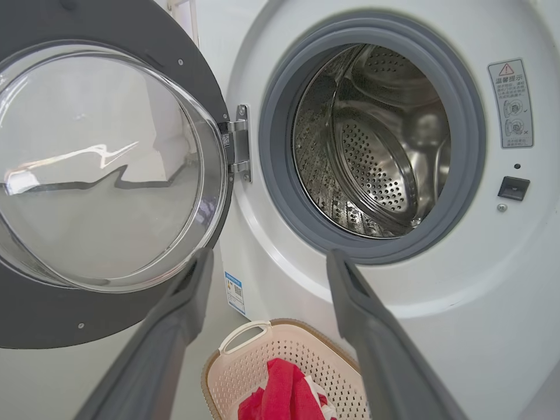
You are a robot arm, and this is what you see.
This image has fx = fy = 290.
(1) For this image, determine the depth of pixel [517, 400]. Answer in cm. Return JSON.
Solution: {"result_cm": 33.8}
(2) I'm wondering how far pixel [371, 128] is from pixel [261, 271]. Answer in cm. Return JSON.
Solution: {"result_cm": 42.7}
(3) How much more distant from the viewpoint is pixel [353, 397] than pixel [503, 322] (cm)? Return JSON.
Solution: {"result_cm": 14.9}
(4) Distance, pixel [345, 46] to pixel [503, 322] (cm)? Return JSON.
Solution: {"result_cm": 37.8}
(5) nearer the camera? pixel [345, 46] or pixel [371, 128]
Return JSON.
Solution: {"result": "pixel [345, 46]"}
(6) From this vantage point, how far off is pixel [261, 271] (cm)? Return JSON.
Solution: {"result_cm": 59.9}
(7) Where along the depth axis is pixel [284, 177], counting from the camera (cm)? Return JSON.
Solution: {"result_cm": 53.6}
(8) how far away is pixel [353, 397] from pixel [284, 177]
Answer in cm. Return JSON.
Solution: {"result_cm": 39.0}
